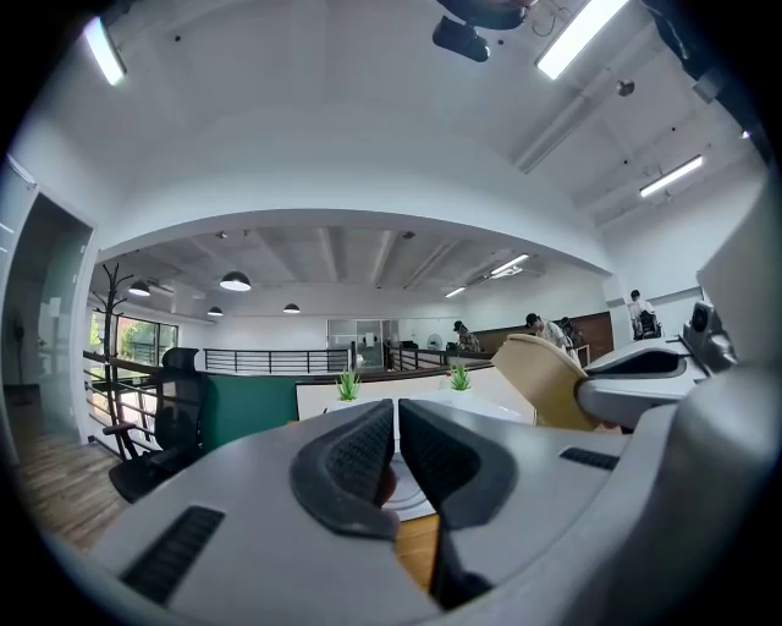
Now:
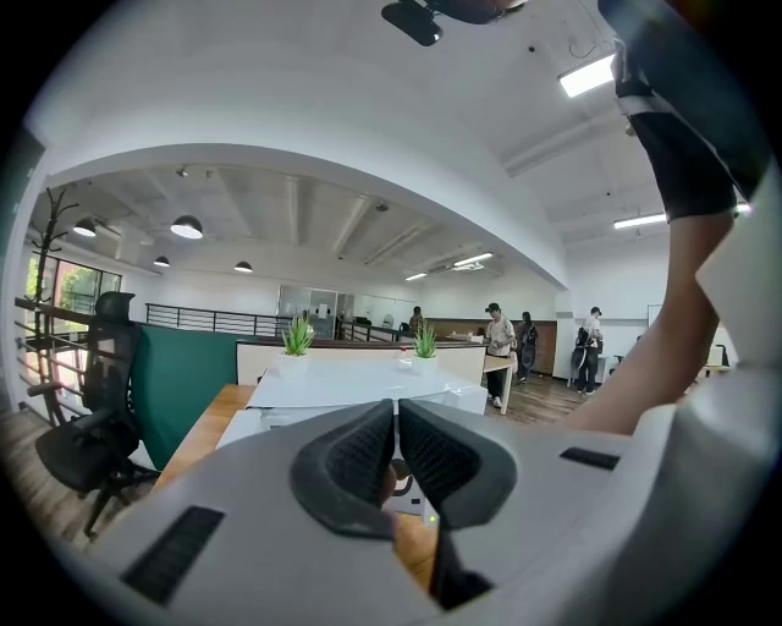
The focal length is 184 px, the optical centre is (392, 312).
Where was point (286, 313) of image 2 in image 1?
[336, 345]
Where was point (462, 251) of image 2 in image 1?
[496, 257]
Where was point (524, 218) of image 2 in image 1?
[550, 211]
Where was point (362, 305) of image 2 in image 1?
[406, 328]
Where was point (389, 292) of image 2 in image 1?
[431, 312]
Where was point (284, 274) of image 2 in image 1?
[329, 310]
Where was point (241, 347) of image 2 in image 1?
[299, 388]
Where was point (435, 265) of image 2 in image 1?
[473, 277]
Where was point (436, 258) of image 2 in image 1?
[473, 270]
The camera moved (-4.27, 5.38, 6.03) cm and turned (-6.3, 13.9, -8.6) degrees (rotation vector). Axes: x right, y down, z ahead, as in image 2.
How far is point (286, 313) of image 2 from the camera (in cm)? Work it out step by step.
Same point in image 1: (336, 345)
Lens distortion: too large to triangulate
Depth ~ 436.7 cm
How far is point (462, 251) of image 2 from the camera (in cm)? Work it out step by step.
Same point in image 1: (496, 257)
Lens distortion: too large to triangulate
Depth ~ 421.7 cm
